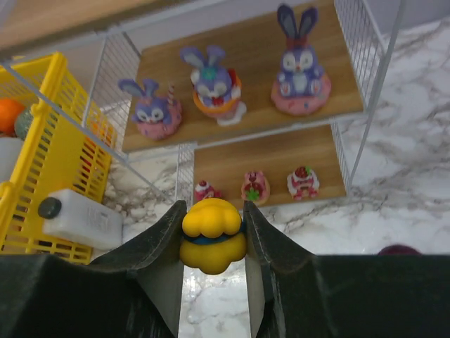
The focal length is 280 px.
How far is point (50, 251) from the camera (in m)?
0.481
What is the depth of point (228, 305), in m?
0.474
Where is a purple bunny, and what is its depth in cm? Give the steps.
Location: (300, 74)
Edge pixels: (300, 20), (300, 96)
Span in the image = 96 - 20 = 76 px
Physical span ~ 7.2 cm
Depth = focal length * physical span / span in the image = 280 * 7.2 / 76 = 26.5 cm
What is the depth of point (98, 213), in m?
0.532
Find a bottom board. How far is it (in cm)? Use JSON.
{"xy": [275, 154], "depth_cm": 55.6}
